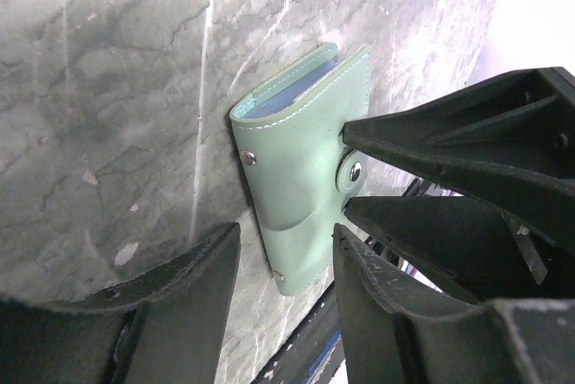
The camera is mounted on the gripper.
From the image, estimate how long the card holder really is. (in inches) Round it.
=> 5
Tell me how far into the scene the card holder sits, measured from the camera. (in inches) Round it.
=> 6
